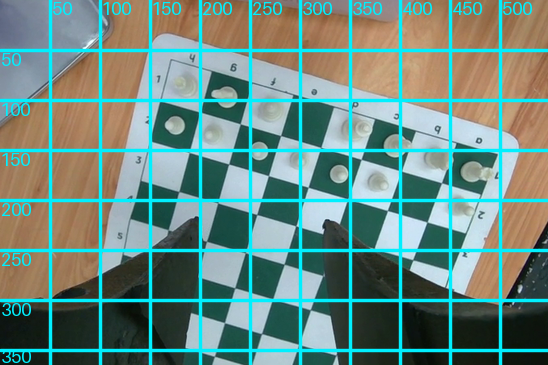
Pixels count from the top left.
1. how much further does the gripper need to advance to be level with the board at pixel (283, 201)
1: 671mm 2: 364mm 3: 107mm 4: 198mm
3
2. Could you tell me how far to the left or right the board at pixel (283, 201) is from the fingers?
Right by 18mm
